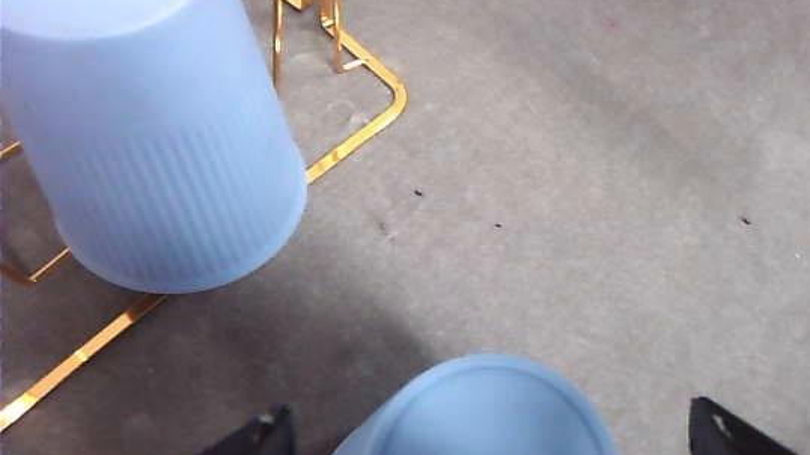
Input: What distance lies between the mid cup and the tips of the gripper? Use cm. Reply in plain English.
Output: The gap between the jaw tips and the mid cup is about 11.4 cm.
